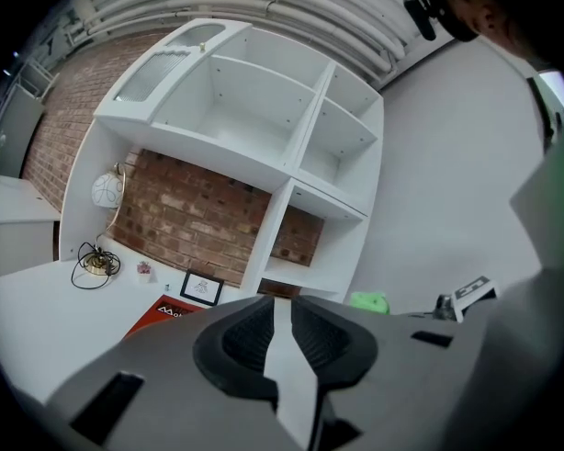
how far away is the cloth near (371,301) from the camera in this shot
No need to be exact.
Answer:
174 mm
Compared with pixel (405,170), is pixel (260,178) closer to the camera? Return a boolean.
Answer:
true
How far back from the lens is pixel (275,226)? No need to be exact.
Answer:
333 mm
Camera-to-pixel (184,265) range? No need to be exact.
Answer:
539 mm
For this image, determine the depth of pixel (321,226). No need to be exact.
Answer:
709 mm
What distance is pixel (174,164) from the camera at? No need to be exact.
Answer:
508 mm
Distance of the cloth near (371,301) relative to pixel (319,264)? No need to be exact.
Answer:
385 mm
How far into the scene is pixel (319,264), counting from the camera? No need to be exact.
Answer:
556 mm
